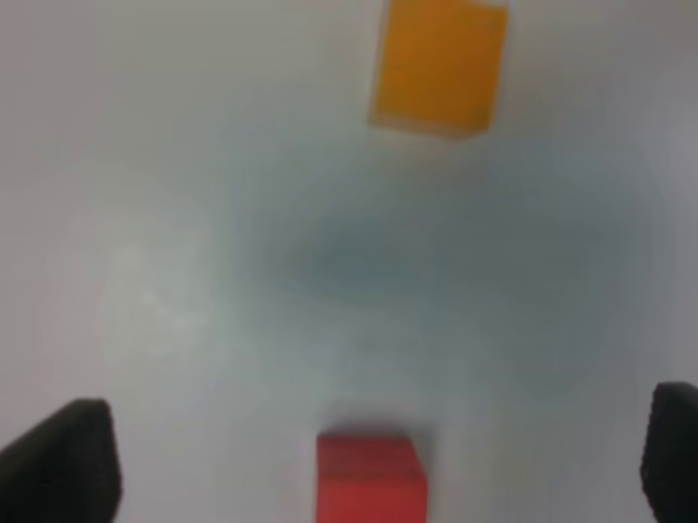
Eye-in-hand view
Is the point at (194, 362) in excess of 50 cm from the lens?

No

Say how much deeper the point at (351, 425) sits than the orange cube seen at (441, 65). In cm, please. Digits only.

4.6

Looking at this photo, what's the depth of the red cube seen at (370, 479)? In cm, please. Digits only.

23.5

Tell me the distance from the viewpoint to the point at (659, 110). In cm, please. Digits only.

27.2

